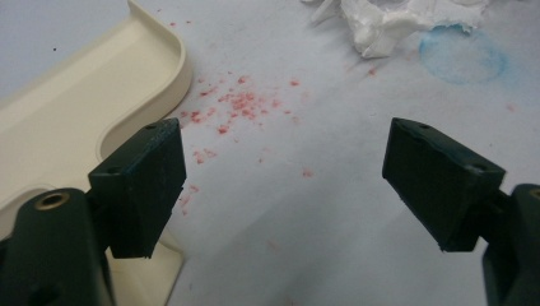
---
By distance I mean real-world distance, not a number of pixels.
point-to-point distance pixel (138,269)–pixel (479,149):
16.9 cm
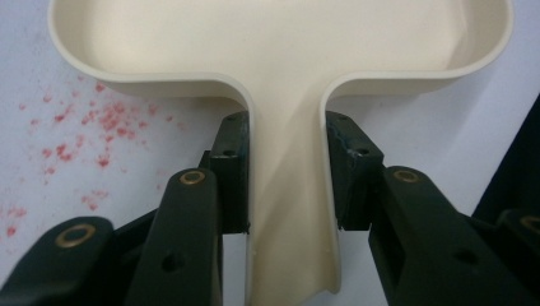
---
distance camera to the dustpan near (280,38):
12.0 cm
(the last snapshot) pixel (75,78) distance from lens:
13.4 cm
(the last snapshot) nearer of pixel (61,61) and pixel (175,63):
pixel (175,63)
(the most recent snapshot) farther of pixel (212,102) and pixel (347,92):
pixel (212,102)
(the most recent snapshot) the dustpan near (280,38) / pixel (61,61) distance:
10.8 cm
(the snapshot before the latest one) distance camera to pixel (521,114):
13.8 cm
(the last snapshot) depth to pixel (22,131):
13.2 cm
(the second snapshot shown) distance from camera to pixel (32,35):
13.6 cm
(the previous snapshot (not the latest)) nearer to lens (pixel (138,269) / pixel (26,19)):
pixel (138,269)
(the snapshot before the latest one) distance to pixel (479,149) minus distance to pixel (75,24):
-8.7 cm
